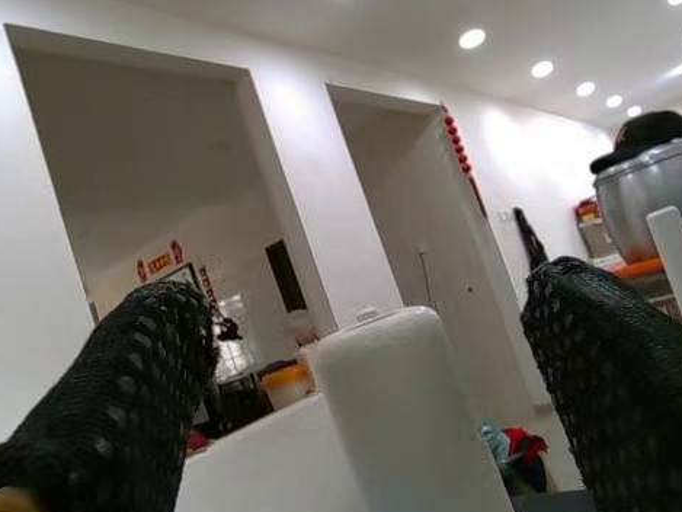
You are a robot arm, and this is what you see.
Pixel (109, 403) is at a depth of 7.0 cm.
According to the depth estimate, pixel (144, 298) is 8.6 cm from the camera.
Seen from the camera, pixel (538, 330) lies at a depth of 9.4 cm.
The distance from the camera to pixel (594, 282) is 8.3 cm.
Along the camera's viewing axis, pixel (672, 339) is 7.0 cm out.
